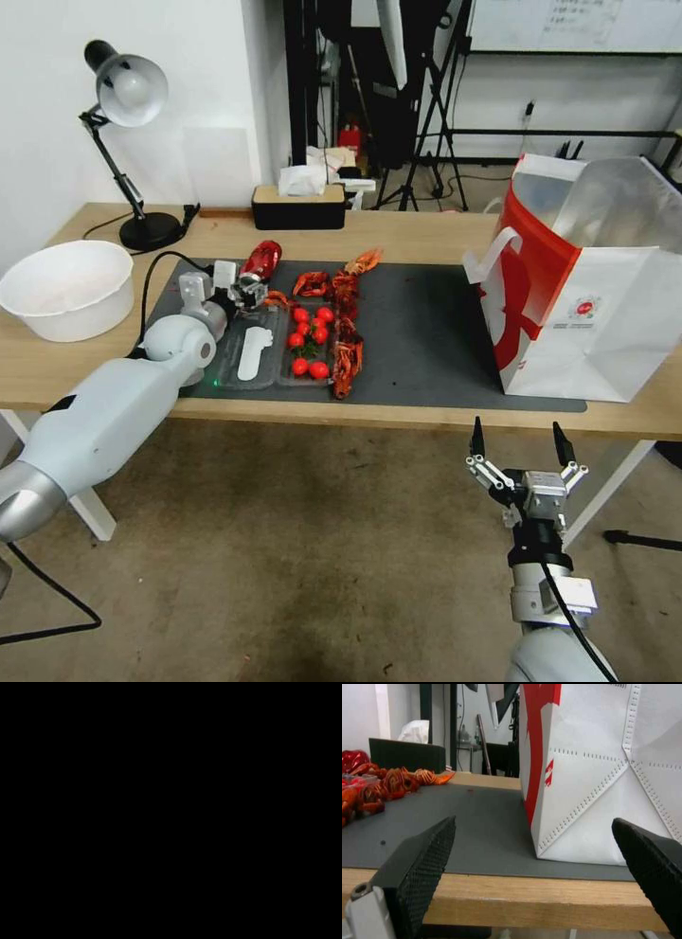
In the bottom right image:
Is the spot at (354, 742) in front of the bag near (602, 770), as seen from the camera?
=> no
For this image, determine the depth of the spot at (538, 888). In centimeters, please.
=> 17.4 centimeters
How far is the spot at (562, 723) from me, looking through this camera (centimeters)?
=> 19.6 centimeters
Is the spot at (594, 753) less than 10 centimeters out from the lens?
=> no
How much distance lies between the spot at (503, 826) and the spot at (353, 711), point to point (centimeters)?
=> 76.8 centimeters
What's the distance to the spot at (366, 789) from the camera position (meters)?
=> 0.305 meters
